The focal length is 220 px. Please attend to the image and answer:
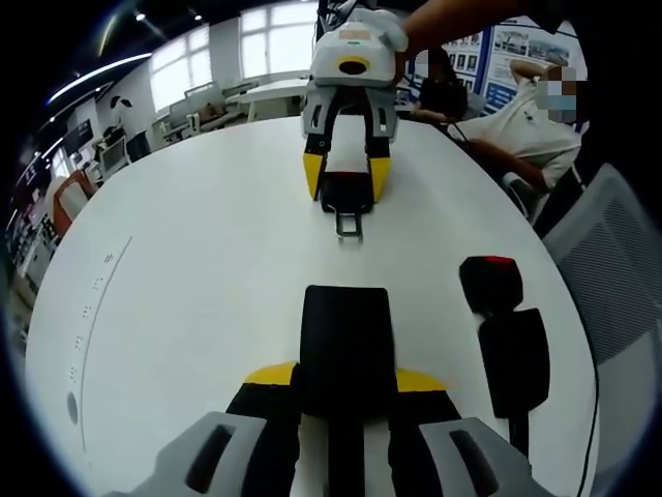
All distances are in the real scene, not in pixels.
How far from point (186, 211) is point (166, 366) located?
0.18 m

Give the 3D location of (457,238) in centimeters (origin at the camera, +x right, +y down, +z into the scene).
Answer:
(11.7, -2.9, 19.6)

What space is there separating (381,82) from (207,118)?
308.2 cm

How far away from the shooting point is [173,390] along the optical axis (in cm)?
9.7

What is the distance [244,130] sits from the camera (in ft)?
1.34

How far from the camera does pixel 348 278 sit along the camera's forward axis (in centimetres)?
16.2

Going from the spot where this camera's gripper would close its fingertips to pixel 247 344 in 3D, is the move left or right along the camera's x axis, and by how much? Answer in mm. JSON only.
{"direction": "left", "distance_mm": 63}

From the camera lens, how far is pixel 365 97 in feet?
0.60

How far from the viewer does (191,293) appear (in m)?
0.14

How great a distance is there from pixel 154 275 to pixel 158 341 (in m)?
0.07

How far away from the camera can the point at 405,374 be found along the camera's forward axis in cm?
9.4

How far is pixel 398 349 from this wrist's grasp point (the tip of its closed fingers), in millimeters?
36

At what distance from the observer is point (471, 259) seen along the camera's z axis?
0.511 ft

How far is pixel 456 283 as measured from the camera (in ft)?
0.53

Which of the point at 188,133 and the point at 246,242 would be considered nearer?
the point at 246,242

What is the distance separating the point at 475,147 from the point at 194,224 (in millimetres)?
988

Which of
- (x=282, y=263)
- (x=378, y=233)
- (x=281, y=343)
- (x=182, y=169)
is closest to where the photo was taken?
(x=281, y=343)

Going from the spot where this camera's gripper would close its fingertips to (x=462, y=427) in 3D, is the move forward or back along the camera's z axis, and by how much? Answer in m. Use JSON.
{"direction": "back", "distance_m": 0.065}

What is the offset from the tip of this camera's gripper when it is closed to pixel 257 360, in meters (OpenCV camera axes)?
(-0.055, -0.002, 0.004)

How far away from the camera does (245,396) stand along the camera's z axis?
0.07 meters

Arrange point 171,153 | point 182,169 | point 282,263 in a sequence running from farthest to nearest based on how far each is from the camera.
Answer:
point 171,153 → point 182,169 → point 282,263

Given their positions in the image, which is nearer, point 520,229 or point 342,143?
point 520,229

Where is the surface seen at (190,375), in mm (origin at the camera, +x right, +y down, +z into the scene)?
(-98, 70, 106)

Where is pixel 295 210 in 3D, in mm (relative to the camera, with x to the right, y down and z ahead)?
(-45, -57, 209)

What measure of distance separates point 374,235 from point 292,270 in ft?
0.26

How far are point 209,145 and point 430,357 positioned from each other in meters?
0.53

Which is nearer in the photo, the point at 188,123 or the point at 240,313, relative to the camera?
the point at 240,313
